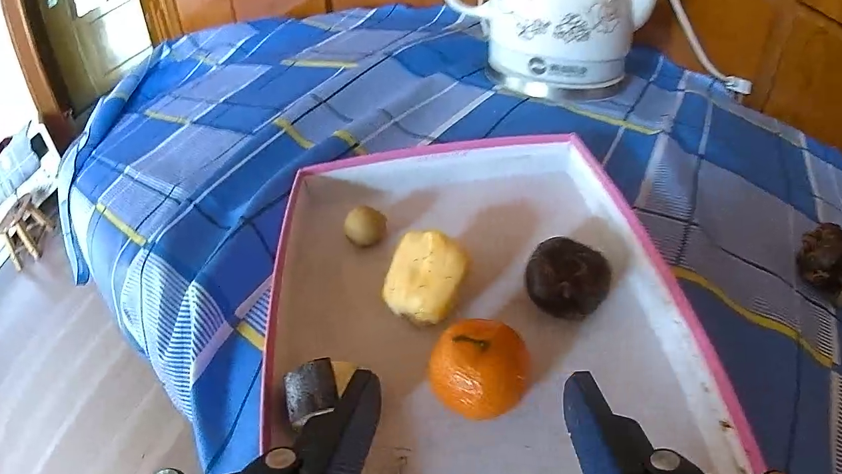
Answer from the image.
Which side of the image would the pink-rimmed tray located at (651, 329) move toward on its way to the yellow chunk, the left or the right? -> left
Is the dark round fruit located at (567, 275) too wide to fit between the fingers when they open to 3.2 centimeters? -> Yep
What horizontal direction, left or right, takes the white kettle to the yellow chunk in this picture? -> left
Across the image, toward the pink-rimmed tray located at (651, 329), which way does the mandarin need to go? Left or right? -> right
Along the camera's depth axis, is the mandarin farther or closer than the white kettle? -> closer
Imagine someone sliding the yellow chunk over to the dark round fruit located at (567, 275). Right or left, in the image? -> right
